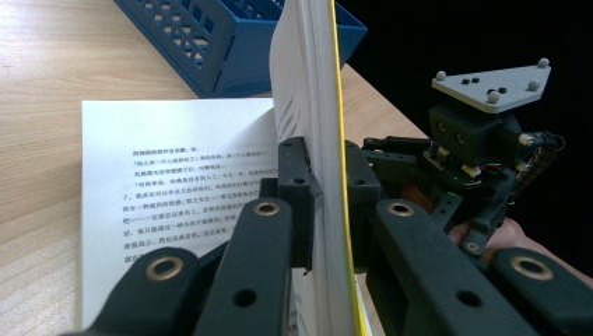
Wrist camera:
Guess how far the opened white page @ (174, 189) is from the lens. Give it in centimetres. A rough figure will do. 20 cm.
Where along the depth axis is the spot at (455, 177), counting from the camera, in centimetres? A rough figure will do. 19 cm.
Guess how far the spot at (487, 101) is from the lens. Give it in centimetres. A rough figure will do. 16 cm.
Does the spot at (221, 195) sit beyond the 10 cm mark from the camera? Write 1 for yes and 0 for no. 1
